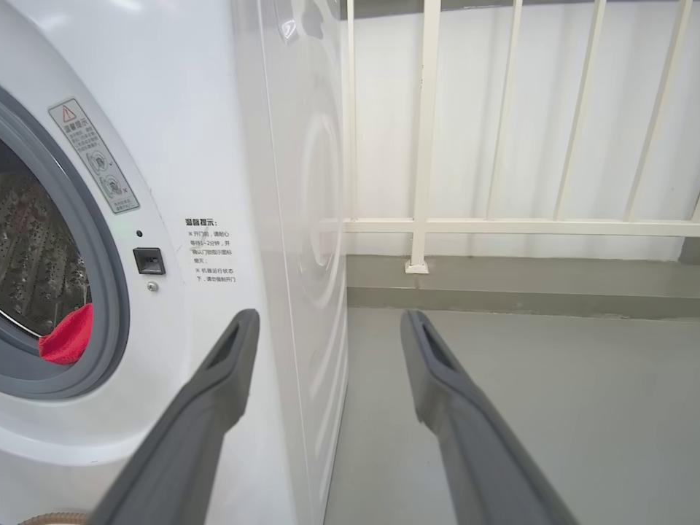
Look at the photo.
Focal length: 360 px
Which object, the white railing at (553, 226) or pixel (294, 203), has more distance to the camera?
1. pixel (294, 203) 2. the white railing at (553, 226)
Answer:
2
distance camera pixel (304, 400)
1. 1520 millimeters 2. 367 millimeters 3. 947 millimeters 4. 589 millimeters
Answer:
2
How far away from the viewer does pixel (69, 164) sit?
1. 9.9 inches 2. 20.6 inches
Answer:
1
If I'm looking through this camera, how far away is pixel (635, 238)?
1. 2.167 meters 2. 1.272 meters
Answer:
2
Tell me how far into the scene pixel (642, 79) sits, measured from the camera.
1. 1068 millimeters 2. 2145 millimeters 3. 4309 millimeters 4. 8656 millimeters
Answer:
1
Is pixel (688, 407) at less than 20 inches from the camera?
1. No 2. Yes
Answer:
1
